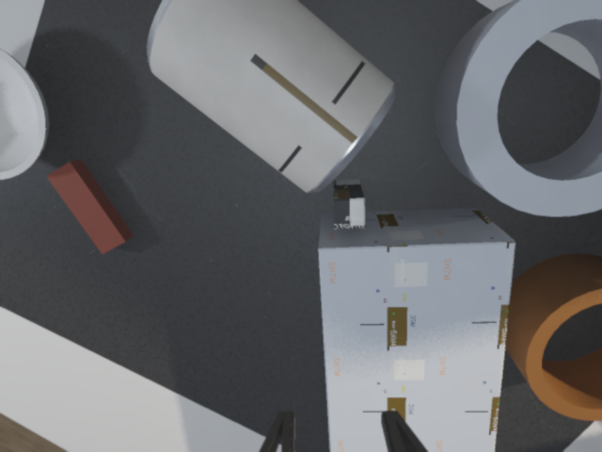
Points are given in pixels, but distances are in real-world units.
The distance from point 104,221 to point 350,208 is 6.7 inches.
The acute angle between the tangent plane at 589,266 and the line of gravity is 0°.
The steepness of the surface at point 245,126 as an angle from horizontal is 41°.
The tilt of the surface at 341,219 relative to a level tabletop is 0°.
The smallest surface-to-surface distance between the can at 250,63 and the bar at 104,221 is 3.7 inches.
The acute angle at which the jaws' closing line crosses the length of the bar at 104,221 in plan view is 62°.
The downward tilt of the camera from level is 71°.
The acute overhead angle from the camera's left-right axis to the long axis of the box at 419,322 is 86°.
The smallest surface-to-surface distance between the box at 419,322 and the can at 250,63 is 1.0 inches.
